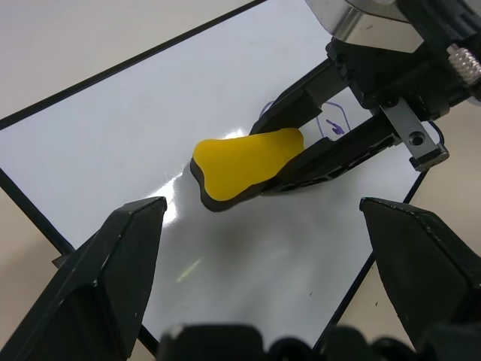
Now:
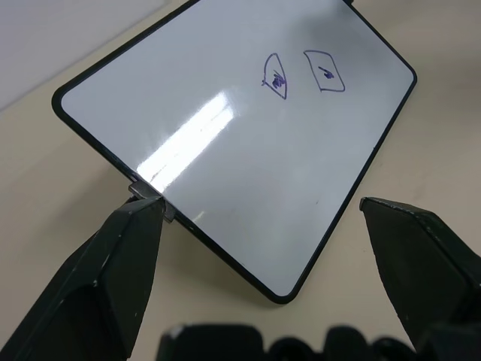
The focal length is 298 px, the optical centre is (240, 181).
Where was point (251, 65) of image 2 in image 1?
[244, 113]
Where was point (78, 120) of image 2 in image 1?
out of view
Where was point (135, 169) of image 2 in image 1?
[68, 237]
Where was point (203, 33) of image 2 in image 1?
[189, 73]
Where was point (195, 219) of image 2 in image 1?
hidden
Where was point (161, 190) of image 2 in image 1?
hidden
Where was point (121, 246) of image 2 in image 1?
on the gripper
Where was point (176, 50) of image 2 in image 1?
[152, 90]
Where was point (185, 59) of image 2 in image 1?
[162, 101]
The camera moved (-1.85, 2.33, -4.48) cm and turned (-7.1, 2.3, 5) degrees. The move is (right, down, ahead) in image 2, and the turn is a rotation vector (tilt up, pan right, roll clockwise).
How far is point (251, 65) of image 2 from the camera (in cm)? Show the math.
In image 1: (244, 113)
Lens distortion: small
With the camera's turn undone = (244, 113) rotated by (7.1, -2.3, -5) degrees = (224, 73)
Disparity in x = 224 − 251 = -27 px
Pixels from centre = 224 − 240 = -16 px
Depth = (focal length × move right − pixels from centre × move ahead) / disparity = (298 × (-1.85) − (-16) × (-4.48)) / (-27) = (-551.3 − 71.68) / (-27) = -622.98 / (-27) = 23.1 cm
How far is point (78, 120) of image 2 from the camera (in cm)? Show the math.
In image 1: out of view, so can't triangulate
Depth ≈ 17.1 cm
